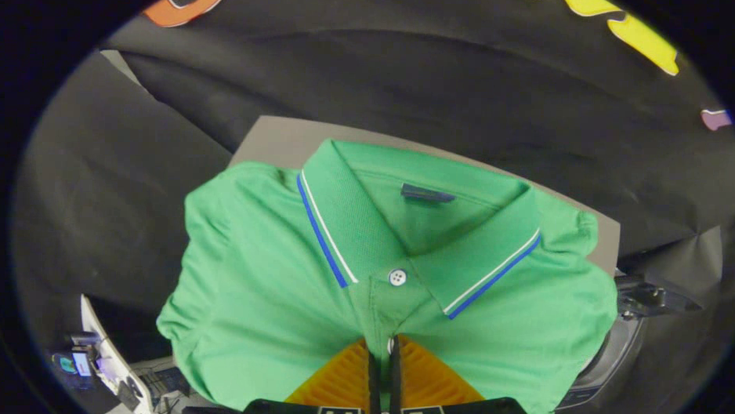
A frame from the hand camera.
the green polo shirt near (381, 283)-point (472, 97) closer to camera	The green polo shirt near (381, 283)
point (457, 216) z-depth	161 mm
more distant: point (508, 182) or point (522, 80)	Point (522, 80)
camera distance point (497, 160) minus point (589, 243)	579 mm
point (374, 205) range from camera	162 mm
